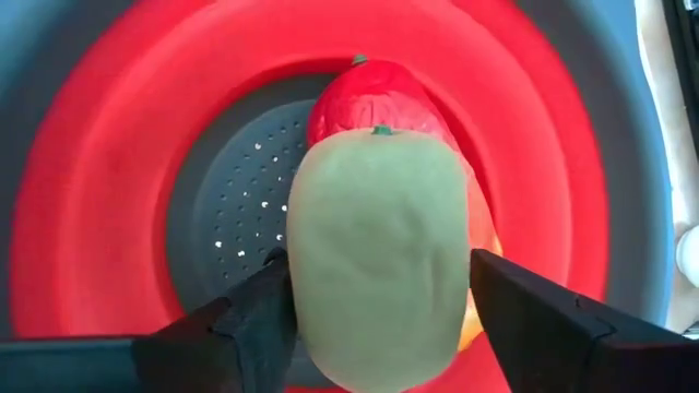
So is the olive oval fruit closer to the fingertips, or the mango? Reply in plain English.
=> The jaws are nearer to one of the olive oval fruit and the mango, namely the olive oval fruit.
